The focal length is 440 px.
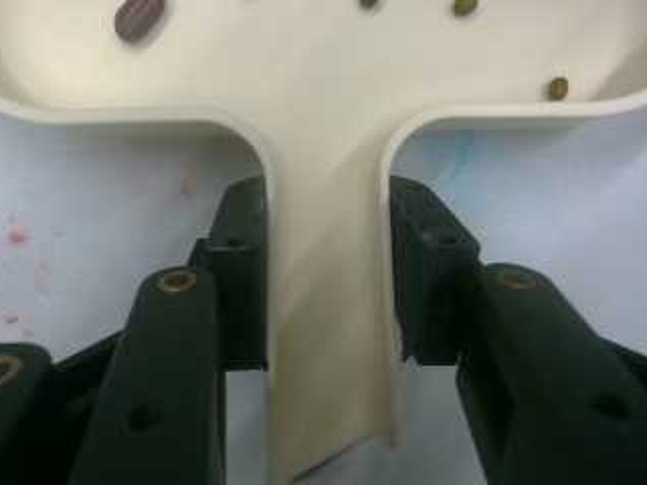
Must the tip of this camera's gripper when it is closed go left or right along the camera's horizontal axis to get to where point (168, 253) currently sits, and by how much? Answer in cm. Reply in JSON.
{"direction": "left", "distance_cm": 3.9}

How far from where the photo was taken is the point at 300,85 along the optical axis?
10.3 cm

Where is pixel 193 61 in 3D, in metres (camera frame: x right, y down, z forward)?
(-0.031, -0.043, 0.102)

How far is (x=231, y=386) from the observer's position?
104mm

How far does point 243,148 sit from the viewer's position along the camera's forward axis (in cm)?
10.2

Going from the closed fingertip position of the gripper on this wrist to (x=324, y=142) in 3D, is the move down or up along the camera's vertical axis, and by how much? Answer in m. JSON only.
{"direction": "up", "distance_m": 0.019}

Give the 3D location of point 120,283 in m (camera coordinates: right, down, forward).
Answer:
(-0.052, 0.011, 0.109)

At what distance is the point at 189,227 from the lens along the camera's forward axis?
110 millimetres

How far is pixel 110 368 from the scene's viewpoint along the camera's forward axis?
5.1 centimetres

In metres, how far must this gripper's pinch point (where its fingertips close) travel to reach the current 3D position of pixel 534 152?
0.056

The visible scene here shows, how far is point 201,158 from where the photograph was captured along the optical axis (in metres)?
0.108

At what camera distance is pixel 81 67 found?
10.0 cm

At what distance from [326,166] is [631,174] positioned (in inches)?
3.01

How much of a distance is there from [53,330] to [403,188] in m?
0.094

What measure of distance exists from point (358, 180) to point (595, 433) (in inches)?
2.66

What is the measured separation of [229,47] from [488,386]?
0.294 ft

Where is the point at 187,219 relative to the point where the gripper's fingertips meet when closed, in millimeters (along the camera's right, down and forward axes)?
(-34, -1, 2)

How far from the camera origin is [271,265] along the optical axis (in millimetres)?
95

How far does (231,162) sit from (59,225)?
0.049 meters

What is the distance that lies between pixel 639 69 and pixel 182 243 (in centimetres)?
11.3

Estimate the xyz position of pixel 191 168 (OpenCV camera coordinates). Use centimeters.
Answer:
(-3.4, -1.9, 11.0)

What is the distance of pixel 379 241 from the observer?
10.1 centimetres
